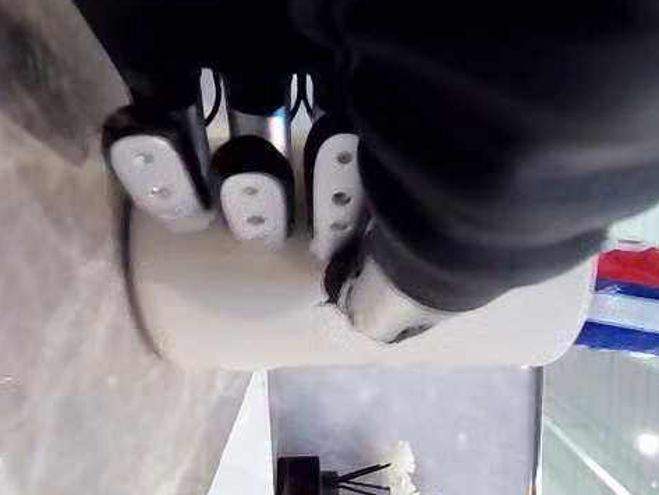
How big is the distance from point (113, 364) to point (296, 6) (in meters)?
0.079

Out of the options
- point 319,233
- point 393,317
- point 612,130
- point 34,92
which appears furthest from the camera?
point 319,233

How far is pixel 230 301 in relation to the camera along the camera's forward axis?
11.3 centimetres

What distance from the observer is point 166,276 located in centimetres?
11.1

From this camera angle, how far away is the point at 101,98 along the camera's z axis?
8.6 cm

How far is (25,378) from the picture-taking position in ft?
0.202

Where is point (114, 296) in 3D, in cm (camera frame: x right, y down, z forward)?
(-4.7, 1.1, 9.0)

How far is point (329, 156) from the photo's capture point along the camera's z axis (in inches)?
3.25

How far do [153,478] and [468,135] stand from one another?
0.115 meters

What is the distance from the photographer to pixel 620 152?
0.043 m

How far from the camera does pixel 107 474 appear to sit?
8.5 cm

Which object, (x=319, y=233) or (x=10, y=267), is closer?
(x=10, y=267)

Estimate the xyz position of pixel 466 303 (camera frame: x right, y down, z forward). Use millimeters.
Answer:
(23, 9, 71)

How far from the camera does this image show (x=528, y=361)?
124 mm

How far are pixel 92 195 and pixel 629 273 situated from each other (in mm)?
143

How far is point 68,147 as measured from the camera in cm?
7.4

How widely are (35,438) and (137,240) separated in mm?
58

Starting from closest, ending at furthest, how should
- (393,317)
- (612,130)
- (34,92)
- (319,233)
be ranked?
(612,130), (34,92), (393,317), (319,233)

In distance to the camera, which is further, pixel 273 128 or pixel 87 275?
pixel 273 128

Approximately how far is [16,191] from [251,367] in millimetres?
81

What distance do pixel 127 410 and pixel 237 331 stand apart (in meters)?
0.032

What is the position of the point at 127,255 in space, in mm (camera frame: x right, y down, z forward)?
(-51, 2, 105)

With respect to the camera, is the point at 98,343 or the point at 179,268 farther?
the point at 179,268
